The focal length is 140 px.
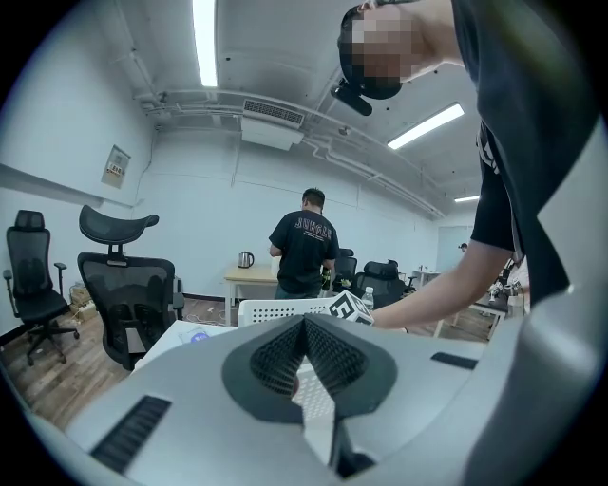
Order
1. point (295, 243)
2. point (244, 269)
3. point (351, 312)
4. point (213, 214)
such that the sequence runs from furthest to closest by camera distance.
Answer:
1. point (213, 214)
2. point (244, 269)
3. point (295, 243)
4. point (351, 312)

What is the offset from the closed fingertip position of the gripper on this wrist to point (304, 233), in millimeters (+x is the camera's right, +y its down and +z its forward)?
(0, -126, 936)

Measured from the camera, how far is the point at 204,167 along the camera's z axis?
214.2cm

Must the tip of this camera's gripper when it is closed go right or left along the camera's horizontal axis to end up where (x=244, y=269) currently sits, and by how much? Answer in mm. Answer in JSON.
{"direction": "left", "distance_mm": 806}

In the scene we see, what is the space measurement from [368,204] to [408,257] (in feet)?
7.308

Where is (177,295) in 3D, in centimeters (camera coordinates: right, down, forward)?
(-101.2, 42.5, 89.4)

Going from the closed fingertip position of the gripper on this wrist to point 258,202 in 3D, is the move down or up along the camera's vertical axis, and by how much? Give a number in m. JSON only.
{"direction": "up", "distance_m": 0.796}

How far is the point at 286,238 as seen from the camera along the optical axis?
1.076m

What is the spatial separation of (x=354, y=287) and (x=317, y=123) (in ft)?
9.351

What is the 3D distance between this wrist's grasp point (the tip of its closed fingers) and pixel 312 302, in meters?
0.364

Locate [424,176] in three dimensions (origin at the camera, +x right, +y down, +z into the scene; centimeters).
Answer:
(364.7, -202.7, 335.1)

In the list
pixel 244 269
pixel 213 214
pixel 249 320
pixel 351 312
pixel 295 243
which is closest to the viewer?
pixel 351 312

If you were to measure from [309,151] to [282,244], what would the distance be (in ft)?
8.708

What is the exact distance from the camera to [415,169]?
317.4cm

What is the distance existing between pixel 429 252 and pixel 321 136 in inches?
213.16

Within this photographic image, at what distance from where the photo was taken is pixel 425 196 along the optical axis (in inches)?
146.34

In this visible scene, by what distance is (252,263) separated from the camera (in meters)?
2.017

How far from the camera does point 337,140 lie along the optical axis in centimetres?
262.4

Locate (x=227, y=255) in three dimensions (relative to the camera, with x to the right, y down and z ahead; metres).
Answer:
(-1.344, 0.229, 2.369)

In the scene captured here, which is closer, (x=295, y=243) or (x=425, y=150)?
(x=295, y=243)

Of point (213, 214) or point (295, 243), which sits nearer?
point (295, 243)

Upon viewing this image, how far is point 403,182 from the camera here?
131.67 inches

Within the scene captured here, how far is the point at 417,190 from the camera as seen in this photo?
3.570 meters

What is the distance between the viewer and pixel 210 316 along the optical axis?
70.38 inches

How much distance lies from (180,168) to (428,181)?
639.1cm

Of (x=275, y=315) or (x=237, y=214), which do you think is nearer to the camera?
(x=275, y=315)

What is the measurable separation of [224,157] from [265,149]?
2.632 ft
